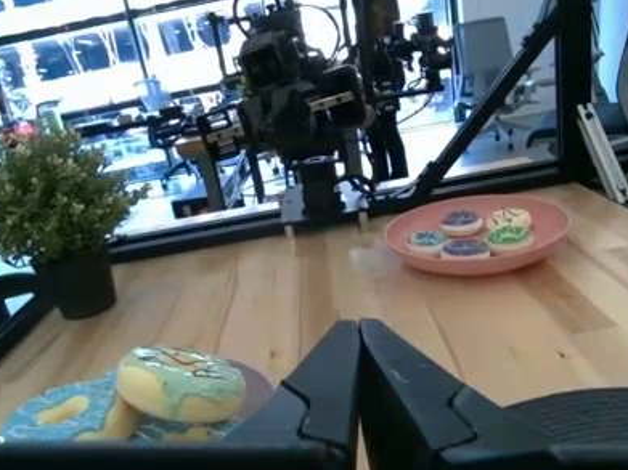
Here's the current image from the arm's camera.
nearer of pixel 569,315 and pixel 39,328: Pixel 569,315.
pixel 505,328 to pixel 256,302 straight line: 260 millimetres.
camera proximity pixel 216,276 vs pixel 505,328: Pixel 505,328.
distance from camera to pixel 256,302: 566 millimetres.
